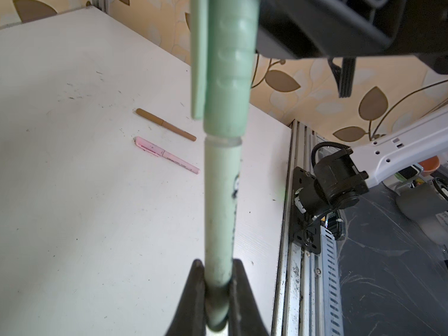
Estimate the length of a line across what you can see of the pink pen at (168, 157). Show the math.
True size: about 13.7 cm
Edge pixels: (134, 139), (198, 173)
Size in pixels = sqrt((198 - 134)^2 + (173 - 139)^2) = 72 px
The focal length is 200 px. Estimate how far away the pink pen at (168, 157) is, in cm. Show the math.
Distance = focal length * true size / size in pixels = 200 * 13.7 / 72 = 38.1 cm
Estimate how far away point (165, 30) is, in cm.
64.1
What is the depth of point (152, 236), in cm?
30.6
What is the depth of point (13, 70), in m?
0.37
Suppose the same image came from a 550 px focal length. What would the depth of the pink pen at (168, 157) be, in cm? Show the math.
Distance = focal length * true size / size in pixels = 550 * 13.7 / 72 = 104.7 cm
